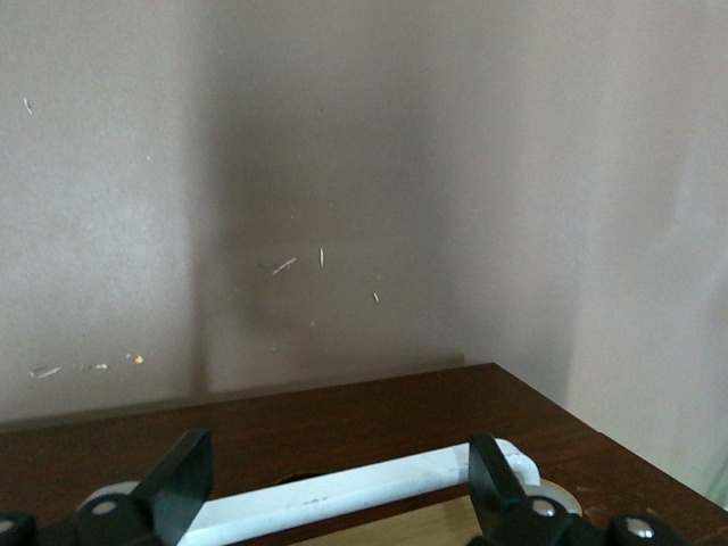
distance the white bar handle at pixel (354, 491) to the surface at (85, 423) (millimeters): 176
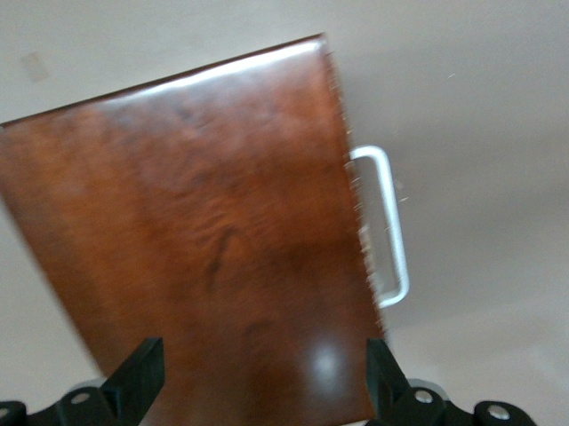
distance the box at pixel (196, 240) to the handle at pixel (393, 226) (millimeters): 314
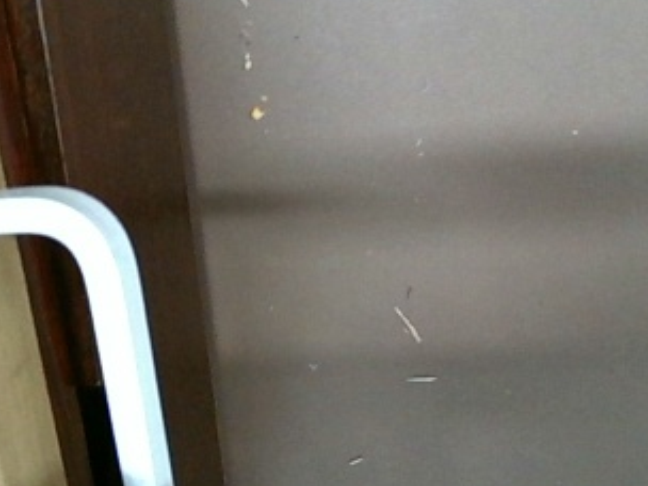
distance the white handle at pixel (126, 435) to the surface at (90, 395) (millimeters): 44
